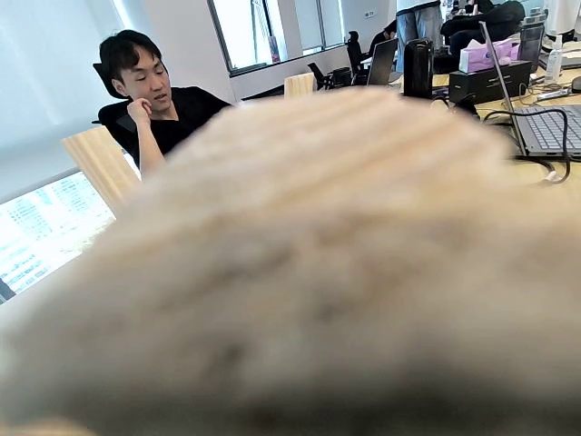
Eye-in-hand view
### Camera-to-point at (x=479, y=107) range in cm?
86.5 cm

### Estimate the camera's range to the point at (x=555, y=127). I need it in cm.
57.0 cm

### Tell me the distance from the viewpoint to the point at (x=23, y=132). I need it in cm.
115.8 cm

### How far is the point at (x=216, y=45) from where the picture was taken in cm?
170.5 cm

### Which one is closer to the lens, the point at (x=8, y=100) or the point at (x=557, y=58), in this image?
The point at (x=557, y=58)

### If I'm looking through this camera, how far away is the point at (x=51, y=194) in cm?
131.2 cm

